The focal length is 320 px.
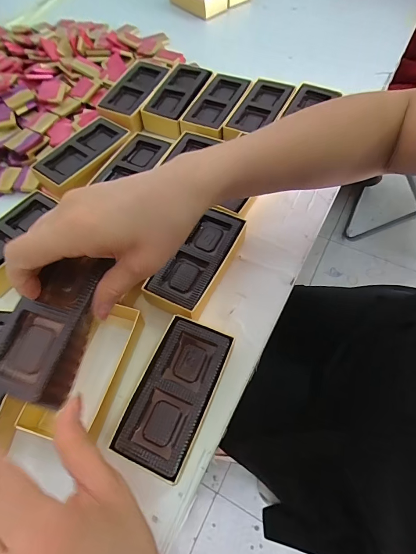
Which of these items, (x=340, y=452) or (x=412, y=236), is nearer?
(x=340, y=452)

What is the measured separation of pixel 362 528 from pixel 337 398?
0.13 meters

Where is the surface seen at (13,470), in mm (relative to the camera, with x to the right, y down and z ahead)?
(-84, 84, 141)

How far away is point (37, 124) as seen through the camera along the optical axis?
1.488 ft

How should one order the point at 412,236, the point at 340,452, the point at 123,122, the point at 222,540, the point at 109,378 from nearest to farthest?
the point at 109,378 → the point at 340,452 → the point at 123,122 → the point at 222,540 → the point at 412,236

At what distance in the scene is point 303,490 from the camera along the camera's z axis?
410 millimetres

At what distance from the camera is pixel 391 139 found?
0.881 ft

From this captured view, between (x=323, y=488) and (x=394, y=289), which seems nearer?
(x=323, y=488)

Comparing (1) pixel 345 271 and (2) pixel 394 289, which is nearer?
(2) pixel 394 289

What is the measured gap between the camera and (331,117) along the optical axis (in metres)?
0.27

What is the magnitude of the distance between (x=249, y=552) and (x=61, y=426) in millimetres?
855

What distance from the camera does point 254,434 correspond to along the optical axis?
17.12 inches

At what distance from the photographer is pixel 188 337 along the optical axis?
279 mm

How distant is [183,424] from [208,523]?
76.3cm

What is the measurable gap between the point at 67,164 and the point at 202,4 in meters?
0.42

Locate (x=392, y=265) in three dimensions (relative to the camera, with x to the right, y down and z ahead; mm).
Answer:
(664, -42, 1173)

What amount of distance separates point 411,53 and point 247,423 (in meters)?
0.96

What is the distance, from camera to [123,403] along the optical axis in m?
0.28

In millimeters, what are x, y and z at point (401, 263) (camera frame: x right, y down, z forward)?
(688, -49, 1155)

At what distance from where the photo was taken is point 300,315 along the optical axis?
1.682 ft

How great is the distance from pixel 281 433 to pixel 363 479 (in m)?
0.10

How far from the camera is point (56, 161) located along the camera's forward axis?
386 millimetres

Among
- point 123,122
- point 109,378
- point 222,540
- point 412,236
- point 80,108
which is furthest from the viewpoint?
point 412,236
